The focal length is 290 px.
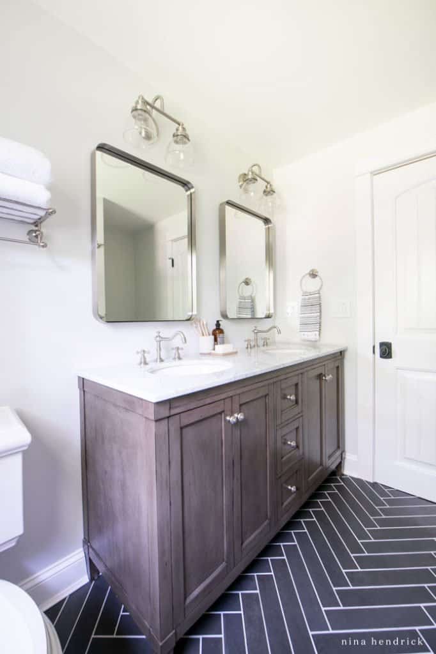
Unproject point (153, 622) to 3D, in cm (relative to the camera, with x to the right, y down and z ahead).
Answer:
(-20, 91, 88)

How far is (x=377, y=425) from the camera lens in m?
1.95

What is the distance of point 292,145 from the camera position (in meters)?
2.10

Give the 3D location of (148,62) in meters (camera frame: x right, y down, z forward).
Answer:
(-0.34, -1.29, 1.40)

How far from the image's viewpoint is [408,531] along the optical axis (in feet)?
4.94

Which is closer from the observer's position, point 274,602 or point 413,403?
point 274,602

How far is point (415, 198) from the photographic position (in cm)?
178

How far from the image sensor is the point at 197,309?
1752 mm

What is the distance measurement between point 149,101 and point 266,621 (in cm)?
239

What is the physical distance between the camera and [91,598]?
45.7 inches

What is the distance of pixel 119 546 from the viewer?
1023mm

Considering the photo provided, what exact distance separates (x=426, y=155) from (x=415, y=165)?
70 mm

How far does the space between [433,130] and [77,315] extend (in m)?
2.25

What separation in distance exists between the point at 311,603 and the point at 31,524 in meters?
1.13

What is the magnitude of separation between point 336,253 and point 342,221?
0.23 metres

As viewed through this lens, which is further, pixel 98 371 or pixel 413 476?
pixel 413 476

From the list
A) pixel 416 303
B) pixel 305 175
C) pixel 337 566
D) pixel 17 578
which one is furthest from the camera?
pixel 305 175

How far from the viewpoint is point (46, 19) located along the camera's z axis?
1.16 metres

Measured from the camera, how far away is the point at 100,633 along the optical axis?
3.35ft

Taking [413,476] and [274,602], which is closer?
[274,602]

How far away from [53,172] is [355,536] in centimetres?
222

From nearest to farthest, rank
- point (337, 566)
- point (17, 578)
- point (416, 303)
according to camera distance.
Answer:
point (17, 578) < point (337, 566) < point (416, 303)

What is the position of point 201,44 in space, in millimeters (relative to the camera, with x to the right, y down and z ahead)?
(-75, -1302, 1315)
